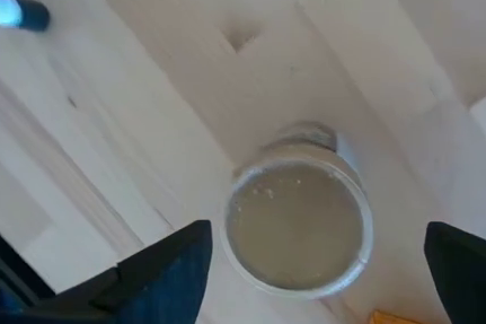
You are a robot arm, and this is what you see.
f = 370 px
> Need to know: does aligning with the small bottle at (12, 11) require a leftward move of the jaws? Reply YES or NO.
YES
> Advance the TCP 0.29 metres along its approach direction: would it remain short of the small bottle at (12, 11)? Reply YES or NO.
NO
